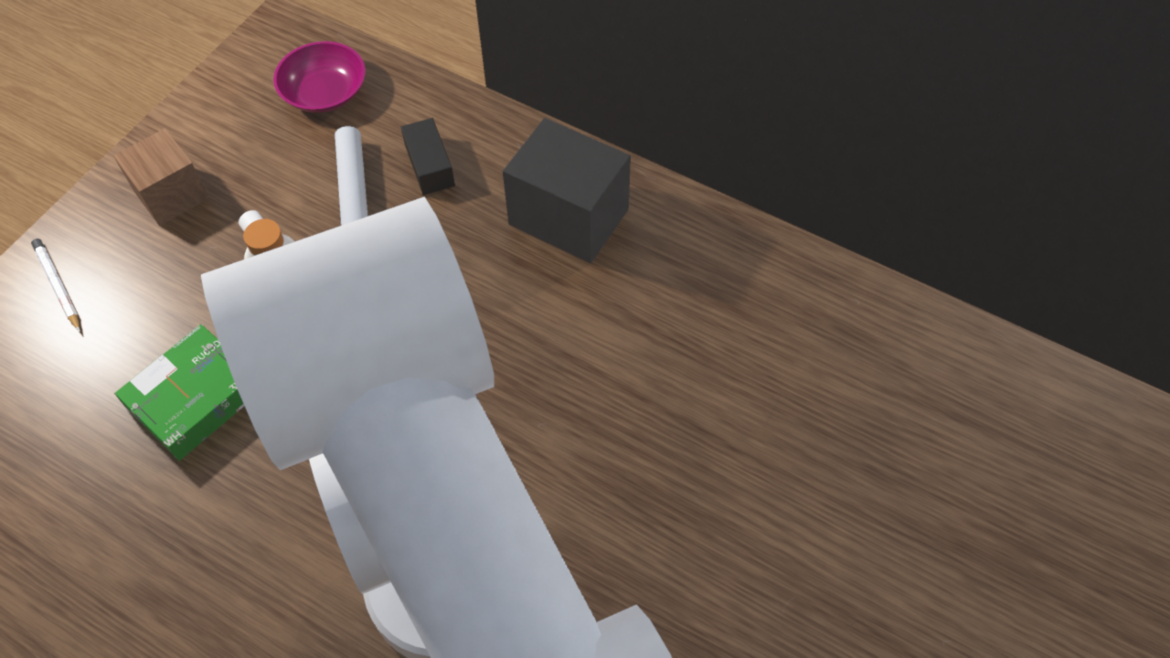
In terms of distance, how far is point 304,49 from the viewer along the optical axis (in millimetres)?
1128

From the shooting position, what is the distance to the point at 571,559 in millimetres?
874

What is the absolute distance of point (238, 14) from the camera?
82.62 inches

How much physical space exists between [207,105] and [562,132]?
387 millimetres

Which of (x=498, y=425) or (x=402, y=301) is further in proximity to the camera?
(x=498, y=425)

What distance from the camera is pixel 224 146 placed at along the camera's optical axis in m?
1.093

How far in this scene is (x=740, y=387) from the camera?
95.1cm

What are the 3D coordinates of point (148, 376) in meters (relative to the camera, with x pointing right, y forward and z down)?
(-0.367, 0.930, 0.040)

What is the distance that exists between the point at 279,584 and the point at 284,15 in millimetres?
630

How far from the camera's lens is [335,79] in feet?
3.713

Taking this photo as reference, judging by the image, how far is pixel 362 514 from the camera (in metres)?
0.473

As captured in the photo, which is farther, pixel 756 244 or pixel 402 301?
pixel 756 244

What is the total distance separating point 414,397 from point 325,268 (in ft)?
0.213

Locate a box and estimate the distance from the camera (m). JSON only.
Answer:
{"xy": [184, 393], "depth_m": 0.922}

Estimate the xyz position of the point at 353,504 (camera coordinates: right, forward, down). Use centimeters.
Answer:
(-10.0, 47.7, 7.5)

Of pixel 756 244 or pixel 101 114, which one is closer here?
pixel 756 244

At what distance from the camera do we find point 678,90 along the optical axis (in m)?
1.544

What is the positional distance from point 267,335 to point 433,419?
7.5 centimetres
